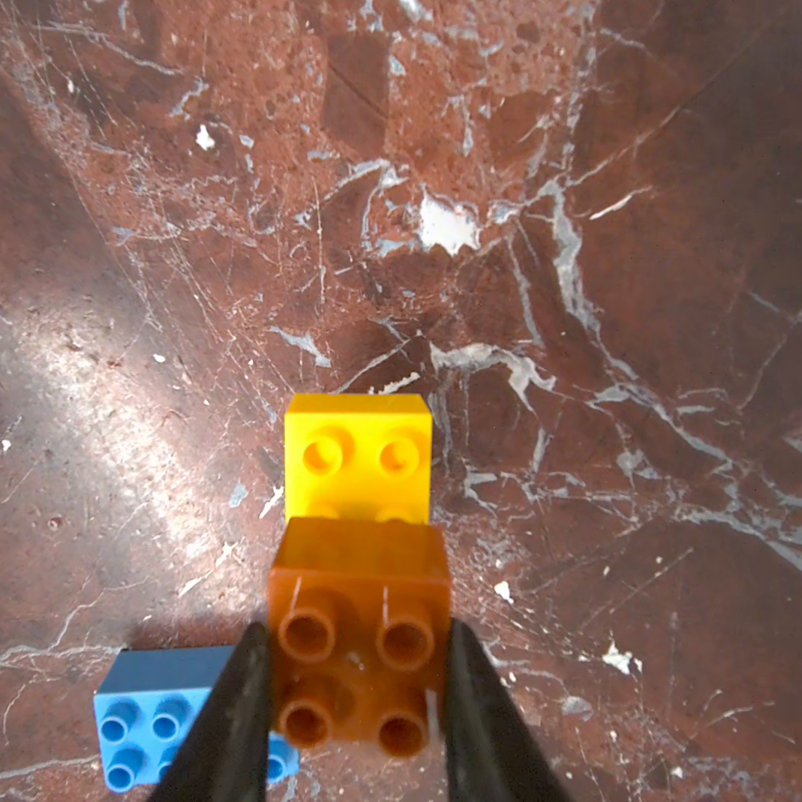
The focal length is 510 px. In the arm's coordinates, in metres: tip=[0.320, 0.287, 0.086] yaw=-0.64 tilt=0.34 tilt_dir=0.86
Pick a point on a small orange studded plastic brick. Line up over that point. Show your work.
Small orange studded plastic brick: pixel (357, 575)
Spot straight below the gripper: (357, 643)
Error right in the picture ≈ -0.001 m
Error up in the picture ≈ 0.016 m
Picture right, in the arm's axes = (cos(yaw), sin(yaw)) = (cos(-0.64), sin(-0.64)) = (0.802, -0.597)
Picture up, in the arm's axes = (-sin(yaw), cos(yaw)) = (0.597, 0.802)
Move = error right * picture right + error up * picture up = -0.001 * (0.802, -0.597) + 0.016 * (0.597, 0.802) = (0.009, 0.013) m
New position = tip + move = (0.320, 0.287) + (0.009, 0.013) = (0.329, 0.300) m
Length of the move = sqrt(0.009^2 + 0.013^2) = 0.016 m
Lined up already (within 0.02 m)? 0.016 < 0.02, so yes
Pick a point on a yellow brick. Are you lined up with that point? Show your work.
Yellow brick: pixel (357, 440)
Spot straight below the gripper: (357, 643)
Error right in the picture ≈ 0.000 m
Error up in the picture ≈ 0.031 m
Picture right, in the arm's axes = (cos(yaw), sin(yaw)) = (cos(-0.64), sin(-0.64)) = (0.802, -0.597)
Picture up, in the arm's axes = (-sin(yaw), cos(yaw)) = (0.597, 0.802)
Move = error right * picture right + error up * picture up = 0.000 * (0.802, -0.597) + 0.031 * (0.597, 0.802) = (0.019, 0.025) m
New position = tip + move = (0.320, 0.287) + (0.019, 0.025) = (0.339, 0.312) m
Length of the move = sqrt(0.019^2 + 0.025^2) = 0.031 m
Lined up (within 0.02 m)? 0.031 >= 0.02, so no
